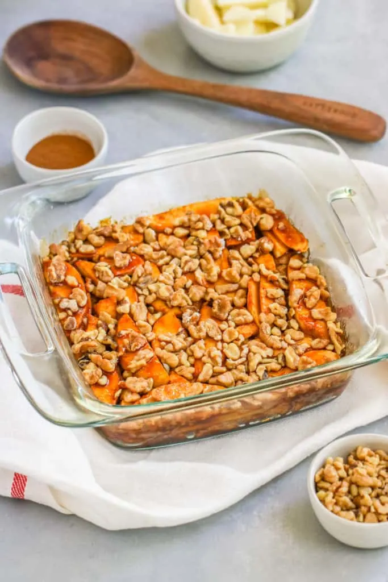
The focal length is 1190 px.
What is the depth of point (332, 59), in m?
1.054
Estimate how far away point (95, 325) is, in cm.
80.3
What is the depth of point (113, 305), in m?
0.815
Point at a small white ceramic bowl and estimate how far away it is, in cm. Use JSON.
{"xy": [50, 128], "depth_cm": 94.6}
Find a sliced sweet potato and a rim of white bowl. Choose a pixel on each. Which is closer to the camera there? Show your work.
Sliced sweet potato: at (304, 311), depth: about 81.1 cm
Rim of white bowl: at (62, 109), depth: about 93.6 cm
Depths: 81.1 < 93.6
Closer to the camera: sliced sweet potato
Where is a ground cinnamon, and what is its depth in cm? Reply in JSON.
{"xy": [61, 152], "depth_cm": 94.1}
